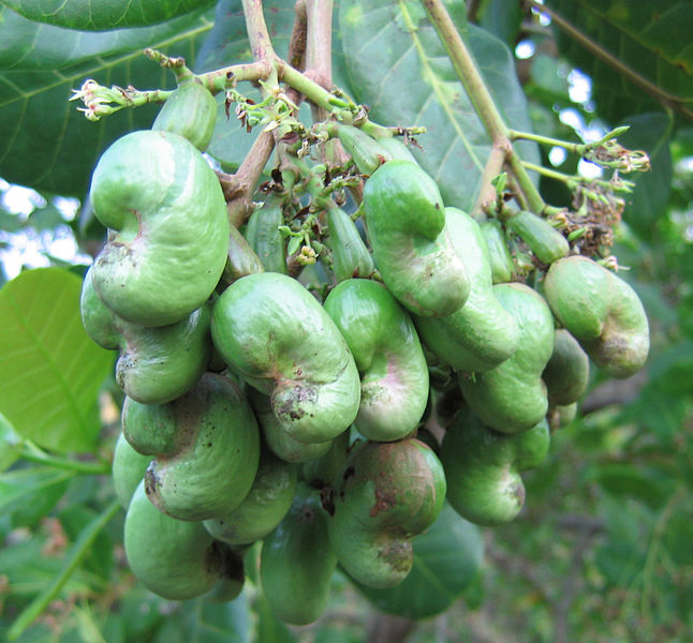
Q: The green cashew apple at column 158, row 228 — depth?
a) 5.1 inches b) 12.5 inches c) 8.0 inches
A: c)
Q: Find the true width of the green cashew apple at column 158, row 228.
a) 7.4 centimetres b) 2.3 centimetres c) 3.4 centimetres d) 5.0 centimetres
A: b)
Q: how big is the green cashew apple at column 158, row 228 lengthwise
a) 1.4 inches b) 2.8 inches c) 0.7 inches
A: a)
